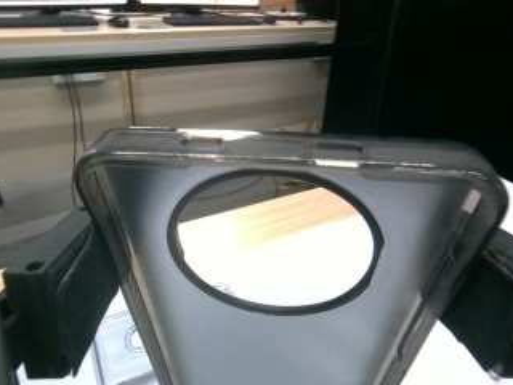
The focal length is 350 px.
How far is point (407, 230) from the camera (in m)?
0.07
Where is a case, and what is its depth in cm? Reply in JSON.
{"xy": [422, 188], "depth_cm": 6.1}
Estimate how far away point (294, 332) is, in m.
0.09
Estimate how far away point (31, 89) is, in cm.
116.8
